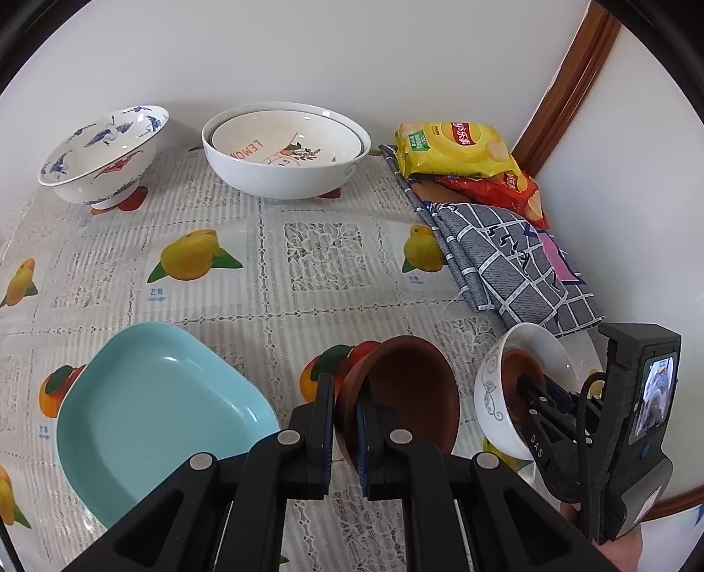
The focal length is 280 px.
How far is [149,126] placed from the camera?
25.7 centimetres

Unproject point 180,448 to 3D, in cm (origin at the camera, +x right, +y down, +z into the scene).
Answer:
(-11.2, 10.3, 13.6)

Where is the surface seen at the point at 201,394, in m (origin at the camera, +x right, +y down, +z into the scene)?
(-0.100, 0.070, 0.158)

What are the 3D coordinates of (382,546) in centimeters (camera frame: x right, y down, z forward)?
(2.5, 18.4, 13.6)

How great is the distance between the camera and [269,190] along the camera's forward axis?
10.27 inches

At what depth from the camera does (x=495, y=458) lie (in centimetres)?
6.2

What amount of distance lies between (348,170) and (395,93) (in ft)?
0.794

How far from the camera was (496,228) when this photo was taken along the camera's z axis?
0.321 metres

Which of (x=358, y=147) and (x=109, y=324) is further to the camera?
(x=358, y=147)

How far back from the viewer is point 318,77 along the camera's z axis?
1.088ft

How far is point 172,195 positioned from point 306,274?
19.5cm

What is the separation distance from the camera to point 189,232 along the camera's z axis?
0.806ft

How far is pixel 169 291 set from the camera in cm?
20.5

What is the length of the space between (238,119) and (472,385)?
41.0 cm

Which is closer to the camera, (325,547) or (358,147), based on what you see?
(325,547)

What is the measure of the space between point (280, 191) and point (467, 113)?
417mm

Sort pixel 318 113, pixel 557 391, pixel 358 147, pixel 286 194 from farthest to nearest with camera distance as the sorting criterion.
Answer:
pixel 318 113 → pixel 358 147 → pixel 286 194 → pixel 557 391

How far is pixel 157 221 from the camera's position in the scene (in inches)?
9.59

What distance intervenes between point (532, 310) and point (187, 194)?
0.390 m

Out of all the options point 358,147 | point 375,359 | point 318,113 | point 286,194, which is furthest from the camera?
point 318,113

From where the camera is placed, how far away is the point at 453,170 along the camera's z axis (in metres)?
0.360

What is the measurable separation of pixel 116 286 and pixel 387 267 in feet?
0.875

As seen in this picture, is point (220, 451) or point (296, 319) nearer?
point (220, 451)
